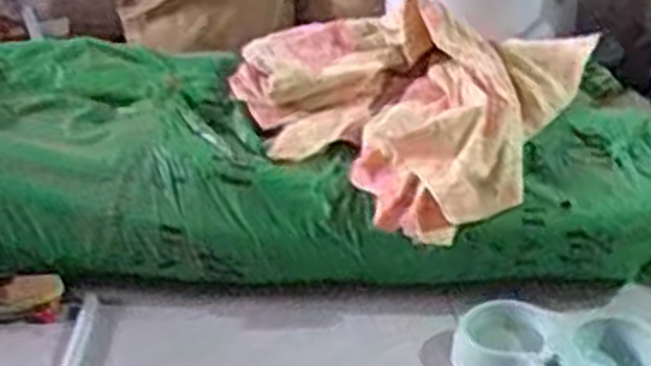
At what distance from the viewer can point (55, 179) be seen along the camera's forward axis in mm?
1453

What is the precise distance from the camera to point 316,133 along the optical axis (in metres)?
1.573

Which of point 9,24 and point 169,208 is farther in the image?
point 9,24

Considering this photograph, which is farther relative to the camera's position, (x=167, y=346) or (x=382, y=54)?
(x=382, y=54)

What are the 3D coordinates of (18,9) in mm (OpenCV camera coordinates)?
(-641, -359, 2118)

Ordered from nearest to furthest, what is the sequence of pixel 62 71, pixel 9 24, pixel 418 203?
pixel 418 203 < pixel 62 71 < pixel 9 24

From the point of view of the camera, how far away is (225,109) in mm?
1587

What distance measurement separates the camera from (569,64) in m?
1.723

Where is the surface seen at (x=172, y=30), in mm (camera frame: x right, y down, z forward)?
(-337, -334, 2228)

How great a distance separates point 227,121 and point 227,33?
2.348 feet

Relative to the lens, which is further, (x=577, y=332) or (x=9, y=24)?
(x=9, y=24)

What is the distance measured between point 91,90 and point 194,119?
0.165 meters

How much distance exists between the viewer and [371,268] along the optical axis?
1498 millimetres

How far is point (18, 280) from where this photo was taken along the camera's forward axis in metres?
1.456

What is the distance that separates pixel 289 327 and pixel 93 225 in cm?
33.0

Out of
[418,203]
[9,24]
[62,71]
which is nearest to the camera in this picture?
[418,203]

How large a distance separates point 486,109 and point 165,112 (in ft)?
1.612

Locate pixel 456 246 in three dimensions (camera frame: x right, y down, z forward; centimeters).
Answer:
(19.3, 9.4, 146.2)

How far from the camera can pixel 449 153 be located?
1462 mm

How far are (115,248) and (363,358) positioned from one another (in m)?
0.410

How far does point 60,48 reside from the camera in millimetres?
1582

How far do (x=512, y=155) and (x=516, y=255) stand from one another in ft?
0.489

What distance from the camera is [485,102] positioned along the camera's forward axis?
5.068ft
